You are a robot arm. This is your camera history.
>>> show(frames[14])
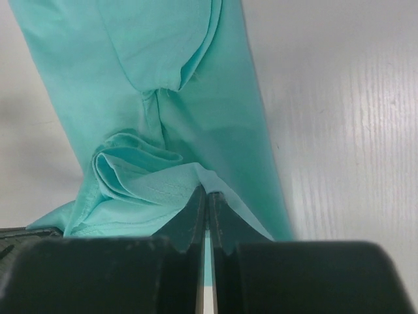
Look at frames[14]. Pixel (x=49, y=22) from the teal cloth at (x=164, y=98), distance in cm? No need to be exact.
14
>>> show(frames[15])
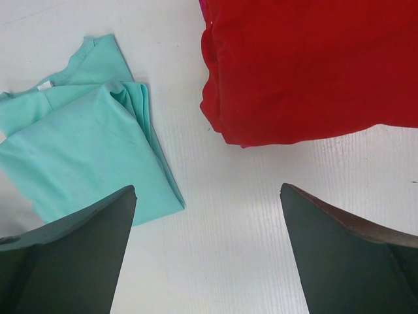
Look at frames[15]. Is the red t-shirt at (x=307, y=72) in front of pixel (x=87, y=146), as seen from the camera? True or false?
true
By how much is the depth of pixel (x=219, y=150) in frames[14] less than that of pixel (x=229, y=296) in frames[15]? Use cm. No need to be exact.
10
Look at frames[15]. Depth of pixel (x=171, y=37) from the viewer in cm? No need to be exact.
29
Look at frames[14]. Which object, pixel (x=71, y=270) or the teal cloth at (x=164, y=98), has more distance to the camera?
teal cloth at (x=164, y=98)
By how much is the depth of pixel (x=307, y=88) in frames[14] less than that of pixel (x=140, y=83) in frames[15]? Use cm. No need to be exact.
10
